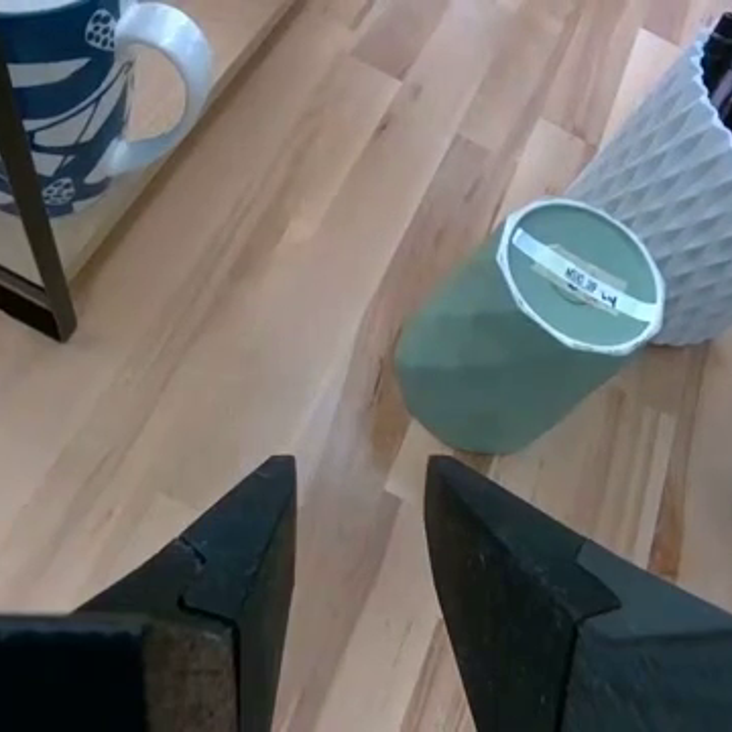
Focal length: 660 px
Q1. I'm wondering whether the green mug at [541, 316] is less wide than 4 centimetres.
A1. no

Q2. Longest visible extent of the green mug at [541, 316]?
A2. Probably 12.0 centimetres.

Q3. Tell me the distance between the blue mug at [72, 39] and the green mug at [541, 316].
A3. Around 18.1 centimetres.

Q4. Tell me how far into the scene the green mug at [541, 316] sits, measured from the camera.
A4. The camera is 24.4 centimetres from the green mug at [541, 316].

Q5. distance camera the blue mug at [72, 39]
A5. 19.1 centimetres or so.

